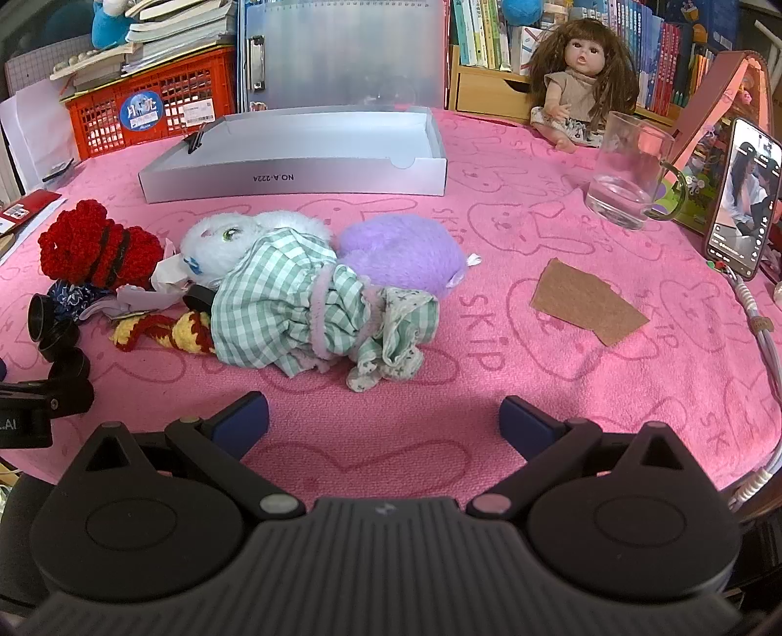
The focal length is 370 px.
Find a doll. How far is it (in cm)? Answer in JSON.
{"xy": [577, 74], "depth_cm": 42.4}
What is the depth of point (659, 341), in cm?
18.8
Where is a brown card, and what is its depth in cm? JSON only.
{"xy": [587, 304], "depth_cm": 21.0}
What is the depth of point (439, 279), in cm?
17.9
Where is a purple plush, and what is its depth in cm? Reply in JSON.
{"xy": [401, 250], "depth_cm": 18.3}
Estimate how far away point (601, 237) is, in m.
0.274
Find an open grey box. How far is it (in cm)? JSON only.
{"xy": [293, 171], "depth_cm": 28.9}
